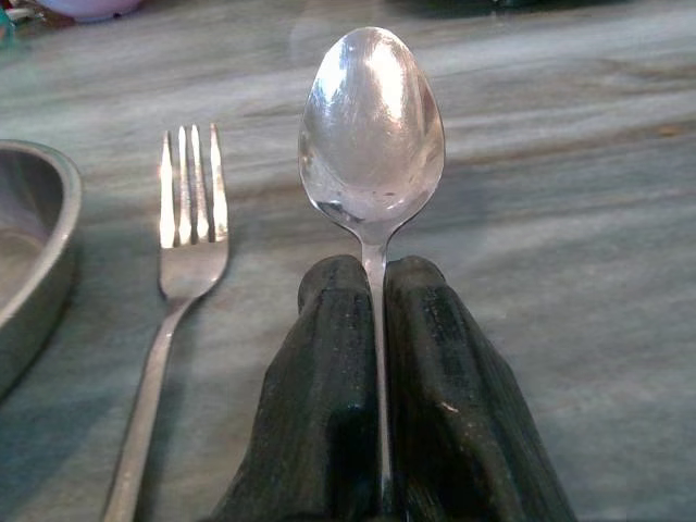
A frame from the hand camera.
The spot at (127, 312) sits deeper in the scene than the spot at (645, 357), by 1 inch.
The spot at (282, 264) lies at roughly 6 inches from the camera.
The distance between the lens and the spot at (306, 137) is 5 inches.
The spot at (37, 161) lies at roughly 6 inches from the camera.
The camera is separated from the spot at (15, 176) by 6 inches.
The distance between the lens and the spot at (524, 207) is 6 inches.
